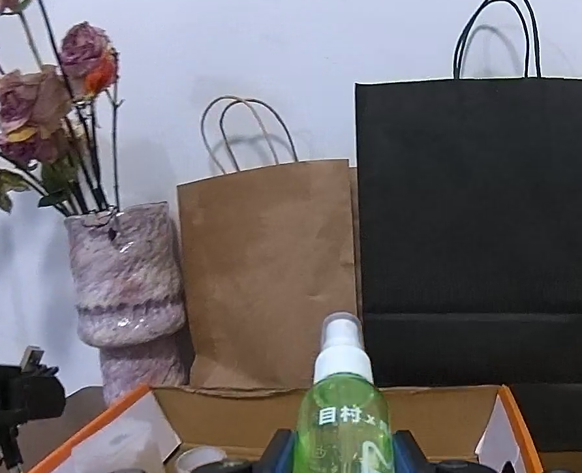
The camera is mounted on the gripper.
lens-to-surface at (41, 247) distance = 27.1 in.
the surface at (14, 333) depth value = 29.1 in.
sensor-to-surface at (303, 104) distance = 20.8 in.
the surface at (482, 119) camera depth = 14.5 in.
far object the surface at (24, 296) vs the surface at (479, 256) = The surface at (24, 296).
